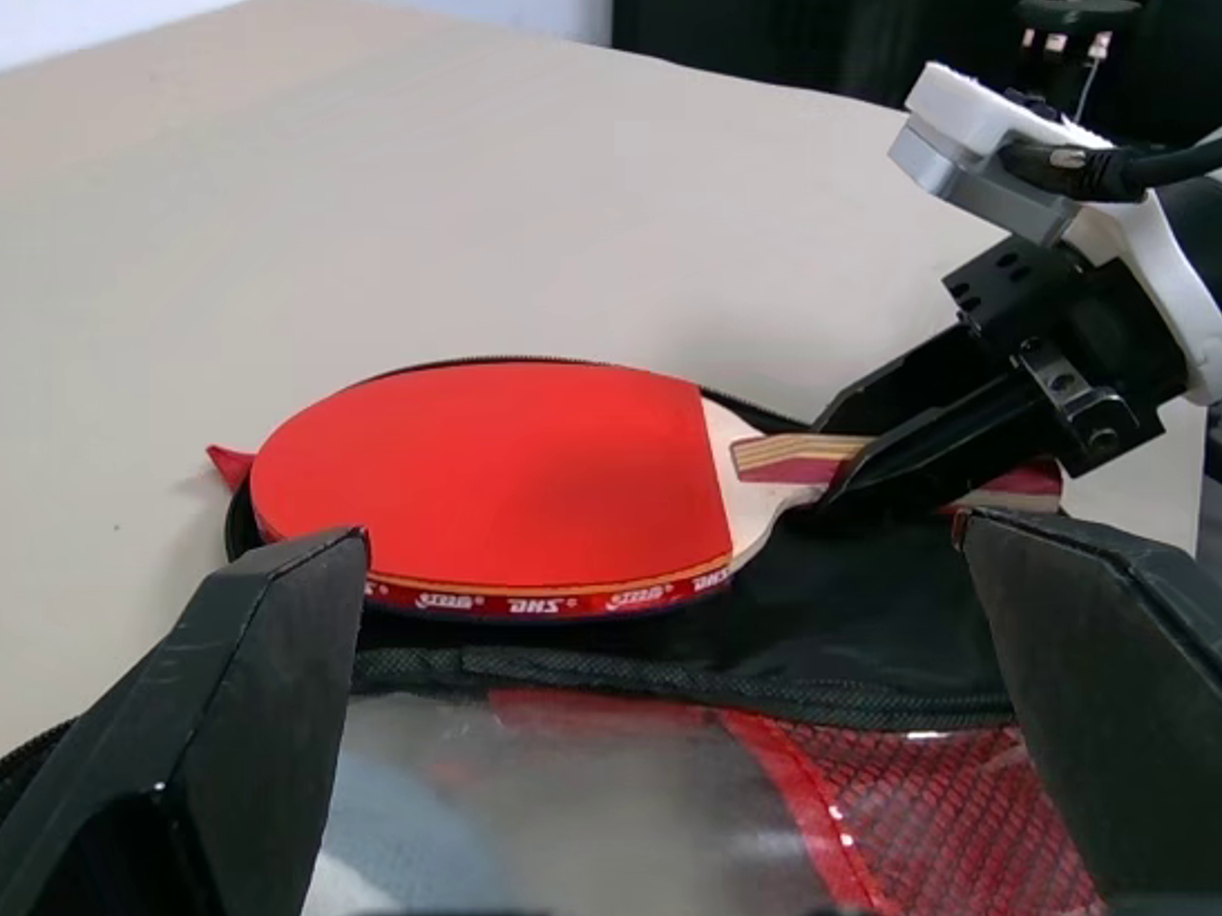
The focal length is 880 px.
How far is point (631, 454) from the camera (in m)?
0.25
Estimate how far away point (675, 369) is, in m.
0.34
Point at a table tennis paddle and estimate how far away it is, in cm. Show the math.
Position in the image: (517, 519)
Edge pixels: (251, 492), (820, 492)
Size in the image = 820 - 251 = 569 px
Actual size ≈ 15.5 cm
Distance from the camera = focal length * actual size / size in the image = 880 * 15.5 / 569 = 24.0 cm
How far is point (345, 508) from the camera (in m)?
0.21
